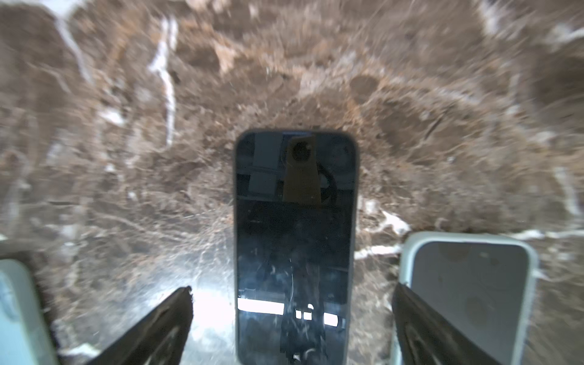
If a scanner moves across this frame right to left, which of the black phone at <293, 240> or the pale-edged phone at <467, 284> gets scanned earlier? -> The pale-edged phone
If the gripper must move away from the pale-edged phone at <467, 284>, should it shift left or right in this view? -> Left
